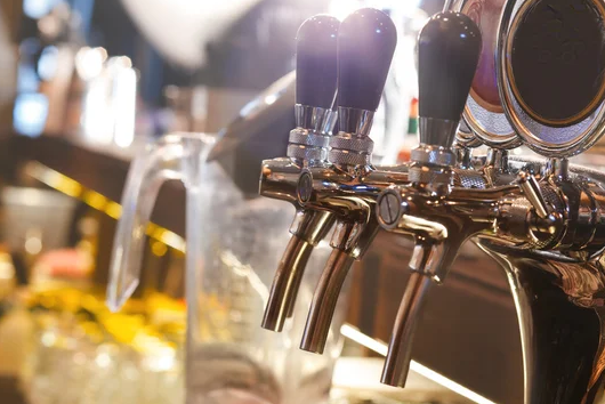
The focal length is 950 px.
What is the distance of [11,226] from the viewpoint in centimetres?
425

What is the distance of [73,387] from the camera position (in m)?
1.65

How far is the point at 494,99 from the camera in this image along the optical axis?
519 mm

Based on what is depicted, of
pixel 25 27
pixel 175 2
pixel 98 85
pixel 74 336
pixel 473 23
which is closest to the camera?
pixel 473 23

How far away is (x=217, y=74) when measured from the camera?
1.77 meters

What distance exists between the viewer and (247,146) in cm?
83

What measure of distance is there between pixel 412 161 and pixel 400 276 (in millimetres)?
329

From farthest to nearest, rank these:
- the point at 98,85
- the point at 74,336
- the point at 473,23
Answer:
the point at 98,85
the point at 74,336
the point at 473,23

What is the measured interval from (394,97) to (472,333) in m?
0.39

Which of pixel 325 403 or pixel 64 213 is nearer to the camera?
pixel 325 403

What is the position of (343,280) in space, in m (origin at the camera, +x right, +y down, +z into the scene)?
(0.02, 0.04, 0.49)

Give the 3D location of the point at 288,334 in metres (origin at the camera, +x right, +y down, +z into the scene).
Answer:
(-0.01, 0.11, 0.77)

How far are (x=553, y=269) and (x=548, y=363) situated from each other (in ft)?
0.19

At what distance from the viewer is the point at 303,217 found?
54 cm

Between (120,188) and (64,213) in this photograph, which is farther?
(64,213)

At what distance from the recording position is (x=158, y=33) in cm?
477

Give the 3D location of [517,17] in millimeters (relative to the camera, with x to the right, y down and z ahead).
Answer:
(107, -92, 476)

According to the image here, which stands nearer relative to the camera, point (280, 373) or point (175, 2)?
point (280, 373)

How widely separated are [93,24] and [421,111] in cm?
531

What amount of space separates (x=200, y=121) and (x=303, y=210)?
1.08 metres

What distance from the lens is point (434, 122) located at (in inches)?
17.1

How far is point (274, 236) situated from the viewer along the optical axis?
791mm

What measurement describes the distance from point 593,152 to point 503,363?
0.40m
